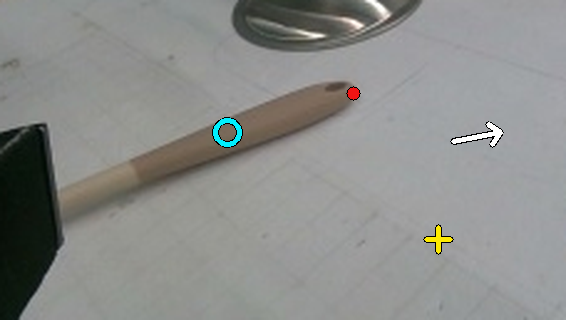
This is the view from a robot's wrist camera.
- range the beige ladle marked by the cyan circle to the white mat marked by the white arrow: 13.7cm
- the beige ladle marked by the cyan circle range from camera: 28.7cm
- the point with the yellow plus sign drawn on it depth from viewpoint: 23.1cm
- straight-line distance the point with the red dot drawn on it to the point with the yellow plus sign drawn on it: 10.4cm
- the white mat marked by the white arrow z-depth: 26.8cm
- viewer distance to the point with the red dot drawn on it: 30.3cm
